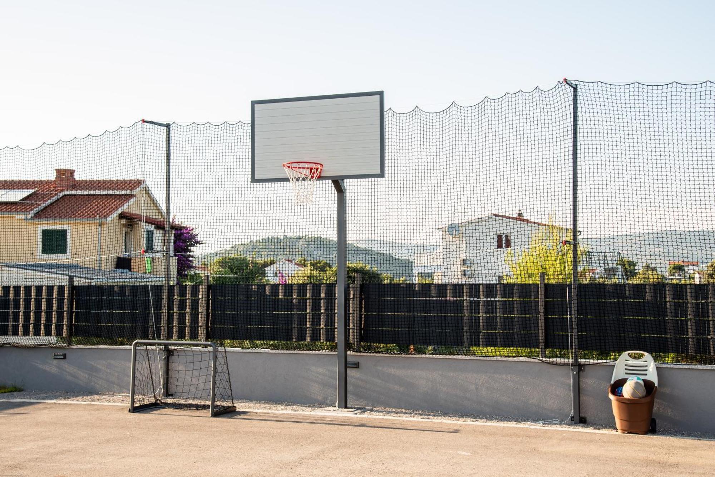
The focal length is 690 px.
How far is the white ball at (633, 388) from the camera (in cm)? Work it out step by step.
Edge pixels: (621, 390), (646, 390)
True size ≈ 25.9 cm
Size in the image = 646 - 621 = 25 px
Depth = focal length * true size / size in the image = 690 * 25.9 / 25 = 714.8 cm
